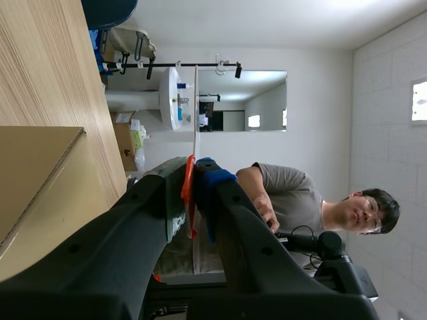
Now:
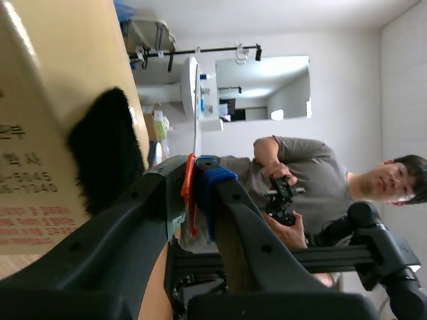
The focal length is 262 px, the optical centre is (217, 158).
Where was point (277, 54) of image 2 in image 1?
[256, 68]
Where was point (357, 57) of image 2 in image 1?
[332, 76]
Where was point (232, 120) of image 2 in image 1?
[210, 127]
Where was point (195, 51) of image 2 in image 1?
[175, 65]
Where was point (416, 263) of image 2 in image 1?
[374, 295]
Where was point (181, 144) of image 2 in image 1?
[158, 152]
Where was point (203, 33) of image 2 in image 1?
[184, 42]
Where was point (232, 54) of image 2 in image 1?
[212, 67]
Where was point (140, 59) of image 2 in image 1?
[118, 69]
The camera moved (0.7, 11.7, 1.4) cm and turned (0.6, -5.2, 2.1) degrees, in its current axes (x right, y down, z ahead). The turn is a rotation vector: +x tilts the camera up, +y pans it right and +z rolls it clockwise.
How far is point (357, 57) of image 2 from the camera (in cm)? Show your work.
Match in image 1: (332, 76)
Lens distortion: small
Corrected for the turn = (332, 76) rotated by (-0.6, 5.2, -2.1) degrees = (358, 71)
Disparity in y = 71 - 57 = 14 px
Pixels from centre = 71 - 158 = -87 px
Depth = (focal length * move down - pixels from centre * move ahead) / disparity = (262 * 11.7 - (-87) * 1.4) / 14 = (3065.4 - (-121.8)) / 14 = 3187.2 / 14 = 227.7 cm
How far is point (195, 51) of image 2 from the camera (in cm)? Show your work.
Match in image 1: (175, 65)
Lens distortion: small
Corrected for the turn = (175, 65) rotated by (-0.6, 5.2, -2.1) degrees = (196, 70)
Disparity in y = 70 - 51 = 19 px
Pixels from centre = 70 - 158 = -88 px
Depth = (focal length * move down - pixels from centre * move ahead) / disparity = (262 * 11.7 - (-88) * 1.4) / 19 = (3065.4 - (-123.2)) / 19 = 3188.6 / 19 = 167.8 cm
